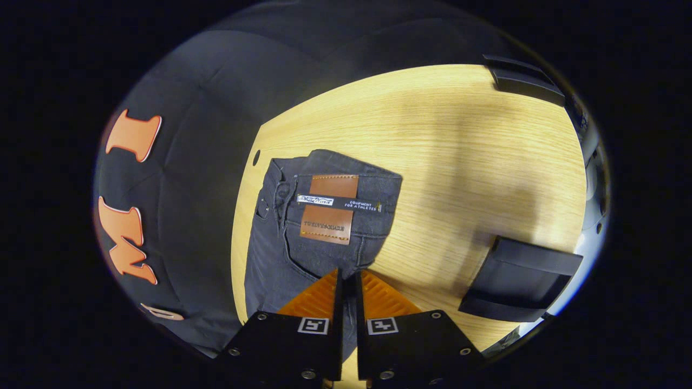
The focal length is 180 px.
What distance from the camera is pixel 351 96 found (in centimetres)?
21.3

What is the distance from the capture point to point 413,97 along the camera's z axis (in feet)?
0.460

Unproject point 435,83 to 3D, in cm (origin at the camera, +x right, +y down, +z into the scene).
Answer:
(9.0, -12.9, 12.2)

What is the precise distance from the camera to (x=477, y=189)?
93mm

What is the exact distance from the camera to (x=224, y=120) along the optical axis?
1.549 ft

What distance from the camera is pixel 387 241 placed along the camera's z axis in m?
0.136

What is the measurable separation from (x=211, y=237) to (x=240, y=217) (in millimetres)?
198

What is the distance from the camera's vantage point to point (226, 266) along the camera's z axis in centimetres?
55.2

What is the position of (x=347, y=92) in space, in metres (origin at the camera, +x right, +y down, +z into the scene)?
(0.003, -0.175, 0.221)

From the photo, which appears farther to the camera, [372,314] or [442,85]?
[442,85]

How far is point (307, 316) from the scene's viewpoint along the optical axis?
7.2 cm

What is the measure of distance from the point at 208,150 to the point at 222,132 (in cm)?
9.3

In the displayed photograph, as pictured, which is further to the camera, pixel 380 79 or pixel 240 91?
pixel 240 91

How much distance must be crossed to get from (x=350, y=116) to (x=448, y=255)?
20.2 centimetres

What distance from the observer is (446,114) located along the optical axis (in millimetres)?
115

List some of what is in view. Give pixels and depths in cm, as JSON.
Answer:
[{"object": "dark grey denim jeans", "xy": [319, 226], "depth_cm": 16.7}]

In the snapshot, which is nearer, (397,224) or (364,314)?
(364,314)

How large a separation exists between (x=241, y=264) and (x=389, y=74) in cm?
61.9
